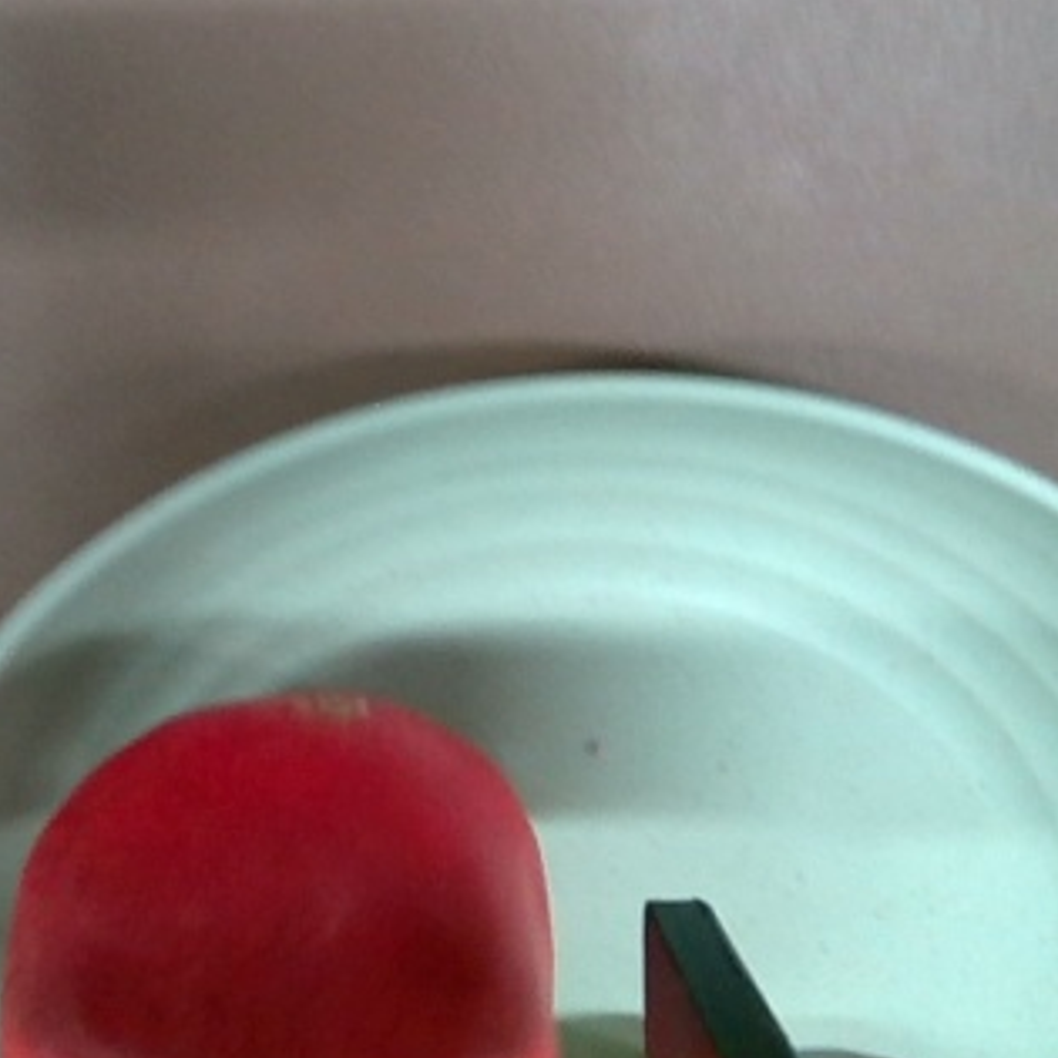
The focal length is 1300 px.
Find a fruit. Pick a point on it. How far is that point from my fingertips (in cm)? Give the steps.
Where the fingertips would meet: pixel (262, 935), depth ≈ 16.4 cm
Fruit: pixel (283, 979), depth ≈ 14.7 cm
Ahead = object depth - fingertip depth = 14.7 - 16.4 = -1.7 cm
Right of the fingertips ≈ 0.4 cm
Down from the fingertips ≈ -0.1 cm
Distance = √(ahead² + right² + down²) = √((-1.7)² + 0.4² + (-0.1)²) = 1.7 cm
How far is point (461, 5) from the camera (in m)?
0.175
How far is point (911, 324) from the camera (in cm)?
18.1
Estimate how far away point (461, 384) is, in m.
0.192
